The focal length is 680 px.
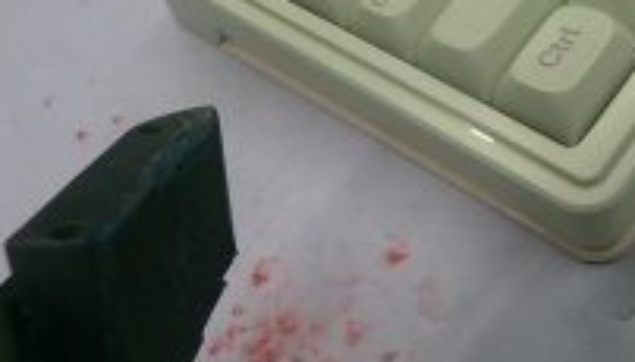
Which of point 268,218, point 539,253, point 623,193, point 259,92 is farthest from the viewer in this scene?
point 259,92

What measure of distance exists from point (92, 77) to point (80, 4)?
3.7 centimetres

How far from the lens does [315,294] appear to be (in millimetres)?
147

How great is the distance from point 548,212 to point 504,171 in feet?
0.04

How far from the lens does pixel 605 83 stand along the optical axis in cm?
11.0

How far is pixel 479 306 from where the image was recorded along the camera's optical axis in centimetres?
12.8

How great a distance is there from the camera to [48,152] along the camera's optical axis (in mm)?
212

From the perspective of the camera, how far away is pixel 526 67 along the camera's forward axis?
11.3 centimetres

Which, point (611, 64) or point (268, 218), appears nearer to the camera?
point (611, 64)

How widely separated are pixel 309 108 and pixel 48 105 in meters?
0.09

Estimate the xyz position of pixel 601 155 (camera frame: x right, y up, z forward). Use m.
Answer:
(0.047, 0.004, 0.107)

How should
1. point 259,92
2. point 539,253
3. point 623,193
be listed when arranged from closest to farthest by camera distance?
1. point 623,193
2. point 539,253
3. point 259,92

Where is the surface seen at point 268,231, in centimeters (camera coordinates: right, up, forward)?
(-1.1, -1.2, 16.1)

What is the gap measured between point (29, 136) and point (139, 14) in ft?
0.16

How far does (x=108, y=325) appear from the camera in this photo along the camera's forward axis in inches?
3.06

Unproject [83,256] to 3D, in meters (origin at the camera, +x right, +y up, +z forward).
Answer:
(-0.024, -0.008, 0.075)

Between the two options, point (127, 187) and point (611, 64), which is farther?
point (611, 64)

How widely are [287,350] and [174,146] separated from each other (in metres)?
0.06

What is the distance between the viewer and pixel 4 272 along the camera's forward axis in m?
0.20

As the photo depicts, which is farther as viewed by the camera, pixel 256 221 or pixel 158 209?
pixel 256 221

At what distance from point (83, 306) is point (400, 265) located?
7.6 centimetres

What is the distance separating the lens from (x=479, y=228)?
5.35 inches

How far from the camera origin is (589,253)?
0.12 meters
